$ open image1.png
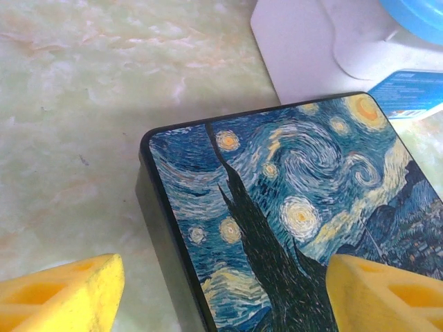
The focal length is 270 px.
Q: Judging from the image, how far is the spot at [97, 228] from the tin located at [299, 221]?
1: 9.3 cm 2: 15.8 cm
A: 2
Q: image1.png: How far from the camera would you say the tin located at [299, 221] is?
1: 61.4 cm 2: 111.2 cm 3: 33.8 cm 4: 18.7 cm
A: 4
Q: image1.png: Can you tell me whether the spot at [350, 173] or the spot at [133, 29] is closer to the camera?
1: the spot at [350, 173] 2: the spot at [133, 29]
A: 1
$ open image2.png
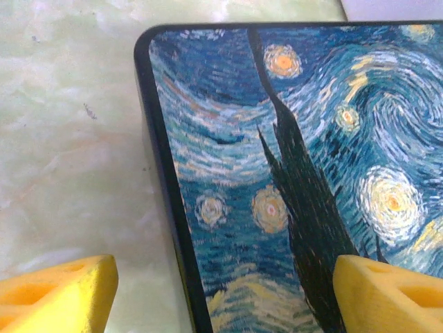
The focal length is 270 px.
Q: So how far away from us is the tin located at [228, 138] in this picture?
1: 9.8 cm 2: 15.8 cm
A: 1
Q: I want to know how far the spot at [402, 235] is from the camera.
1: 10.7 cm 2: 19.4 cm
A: 1
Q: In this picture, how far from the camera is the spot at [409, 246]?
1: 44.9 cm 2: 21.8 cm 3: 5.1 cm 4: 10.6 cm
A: 4
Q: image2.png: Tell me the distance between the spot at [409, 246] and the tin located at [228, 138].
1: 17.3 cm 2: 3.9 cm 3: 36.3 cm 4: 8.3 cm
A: 4
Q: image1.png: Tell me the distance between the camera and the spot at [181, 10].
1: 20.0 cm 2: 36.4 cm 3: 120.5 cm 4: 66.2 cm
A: 2
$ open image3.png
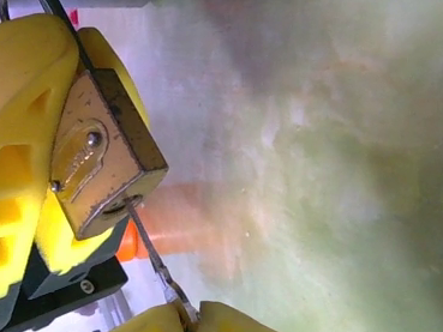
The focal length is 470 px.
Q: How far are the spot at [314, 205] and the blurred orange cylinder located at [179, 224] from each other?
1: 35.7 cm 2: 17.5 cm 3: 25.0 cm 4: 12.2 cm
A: 4
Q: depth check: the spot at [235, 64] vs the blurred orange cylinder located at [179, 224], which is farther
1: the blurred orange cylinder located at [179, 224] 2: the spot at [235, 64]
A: 1
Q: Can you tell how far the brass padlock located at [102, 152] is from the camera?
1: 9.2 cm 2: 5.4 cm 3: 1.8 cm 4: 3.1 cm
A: 1
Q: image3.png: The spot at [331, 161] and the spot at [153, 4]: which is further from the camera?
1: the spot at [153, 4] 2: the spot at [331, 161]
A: 1
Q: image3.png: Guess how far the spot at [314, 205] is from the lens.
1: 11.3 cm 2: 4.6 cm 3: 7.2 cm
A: 1
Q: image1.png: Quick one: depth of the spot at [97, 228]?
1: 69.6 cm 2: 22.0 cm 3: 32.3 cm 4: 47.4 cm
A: 2
